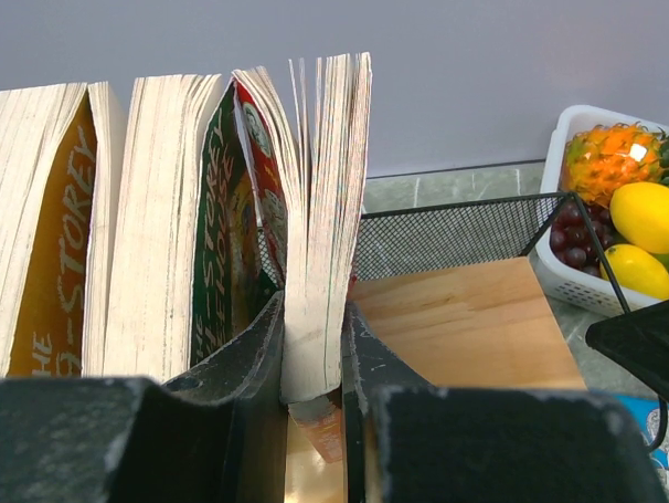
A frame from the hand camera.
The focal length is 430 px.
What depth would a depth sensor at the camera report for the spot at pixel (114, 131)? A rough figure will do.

Looks like 15 cm.

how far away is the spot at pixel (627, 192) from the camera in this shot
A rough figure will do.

About 46 cm from the camera.

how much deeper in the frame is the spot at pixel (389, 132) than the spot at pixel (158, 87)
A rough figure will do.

39 cm, approximately.

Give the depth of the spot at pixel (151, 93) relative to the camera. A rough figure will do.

I'd estimate 16 cm.

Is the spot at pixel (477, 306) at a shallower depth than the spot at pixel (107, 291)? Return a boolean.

false

